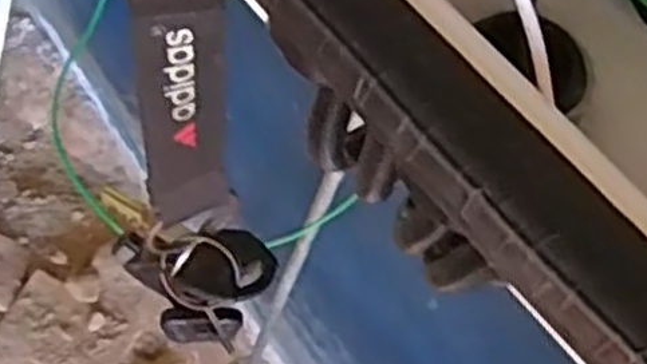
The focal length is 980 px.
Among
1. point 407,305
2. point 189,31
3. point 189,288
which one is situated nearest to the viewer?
point 189,31

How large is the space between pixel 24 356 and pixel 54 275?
0.467ft

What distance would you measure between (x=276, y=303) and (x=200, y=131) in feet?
3.29

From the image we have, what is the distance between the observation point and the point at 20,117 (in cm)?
177.8

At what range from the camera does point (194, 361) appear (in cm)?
150.7

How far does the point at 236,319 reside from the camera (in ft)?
1.07

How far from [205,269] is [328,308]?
950mm

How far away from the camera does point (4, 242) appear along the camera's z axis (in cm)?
161.8

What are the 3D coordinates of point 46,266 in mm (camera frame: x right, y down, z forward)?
(-457, 141, 1589)

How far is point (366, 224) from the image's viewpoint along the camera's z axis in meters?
1.03

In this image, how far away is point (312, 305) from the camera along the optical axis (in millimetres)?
1264

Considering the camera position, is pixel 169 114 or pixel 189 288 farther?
pixel 189 288

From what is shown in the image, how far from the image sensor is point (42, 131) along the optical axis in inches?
69.94

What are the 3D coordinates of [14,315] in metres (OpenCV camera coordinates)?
(-0.490, 0.211, 1.525)

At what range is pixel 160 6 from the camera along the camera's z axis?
203 millimetres

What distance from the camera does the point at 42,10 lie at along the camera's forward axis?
5.485ft

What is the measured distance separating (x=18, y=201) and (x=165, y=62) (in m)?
1.55

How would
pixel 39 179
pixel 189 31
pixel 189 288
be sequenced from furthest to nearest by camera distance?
1. pixel 39 179
2. pixel 189 288
3. pixel 189 31

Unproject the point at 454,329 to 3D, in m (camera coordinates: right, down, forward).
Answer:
(0.136, 0.154, 1.041)

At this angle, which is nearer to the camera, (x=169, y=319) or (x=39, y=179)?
(x=169, y=319)

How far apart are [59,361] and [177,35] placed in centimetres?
137.4

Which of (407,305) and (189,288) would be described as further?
(407,305)

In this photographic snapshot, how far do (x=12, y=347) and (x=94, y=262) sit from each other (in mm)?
183
